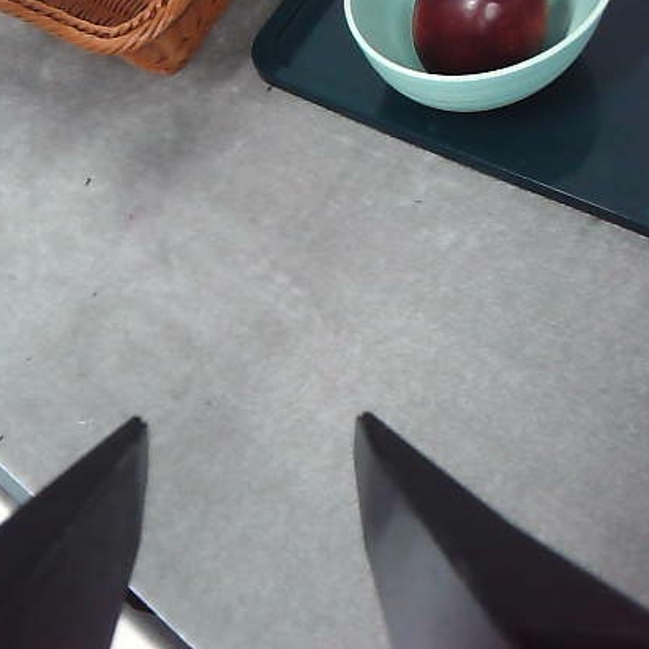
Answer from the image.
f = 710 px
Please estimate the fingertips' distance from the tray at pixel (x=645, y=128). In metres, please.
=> 0.291 m away.
